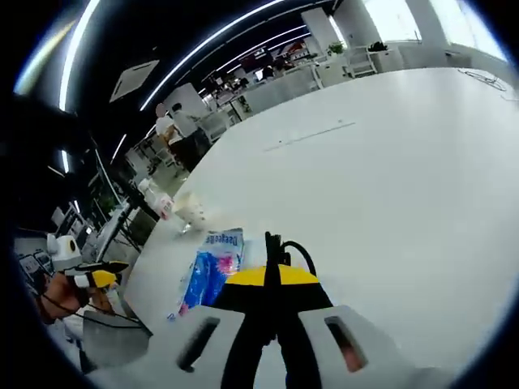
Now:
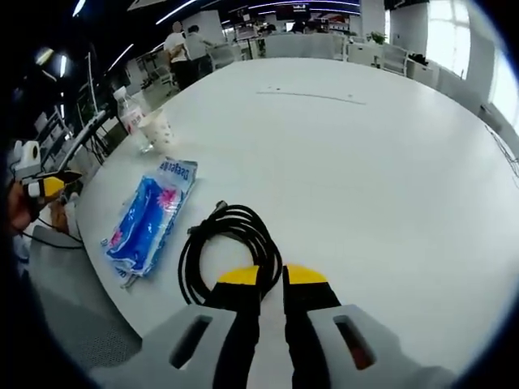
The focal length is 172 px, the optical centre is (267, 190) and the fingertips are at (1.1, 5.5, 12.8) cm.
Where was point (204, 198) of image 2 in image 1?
[257, 255]
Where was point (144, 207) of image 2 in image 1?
[207, 277]
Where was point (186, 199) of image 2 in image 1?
[242, 260]
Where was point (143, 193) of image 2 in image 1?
[202, 265]
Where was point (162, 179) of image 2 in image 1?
[216, 250]
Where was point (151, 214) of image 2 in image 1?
[215, 281]
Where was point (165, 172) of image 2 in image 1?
[214, 244]
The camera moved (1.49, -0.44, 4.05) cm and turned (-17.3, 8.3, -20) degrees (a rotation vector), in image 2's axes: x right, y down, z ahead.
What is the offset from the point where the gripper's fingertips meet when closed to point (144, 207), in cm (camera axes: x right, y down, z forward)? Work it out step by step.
Same point in image 1: (207, 277)
Lens distortion: too large to triangulate
Depth ≈ 18.9 cm
Right of the camera ≈ -16.6 cm
Down from the camera ≈ 2.4 cm
Offset = (right, down, depth) - fingertips = (-16.6, 2.4, 18.9) - (1.1, 5.5, 12.8) = (-17.7, -3.1, 6.1) cm
Would closing now pinch that exact spot? no
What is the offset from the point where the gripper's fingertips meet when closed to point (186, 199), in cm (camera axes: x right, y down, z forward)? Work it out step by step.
Same point in image 1: (242, 260)
Lens distortion: too large to triangulate
Depth ≈ 22.5 cm
Right of the camera ≈ -11.4 cm
Down from the camera ≈ 1.4 cm
Offset = (right, down, depth) - fingertips = (-11.4, 1.4, 22.5) - (1.1, 5.5, 12.8) = (-12.5, -4.1, 9.7) cm
Would closing now pinch that exact spot? no
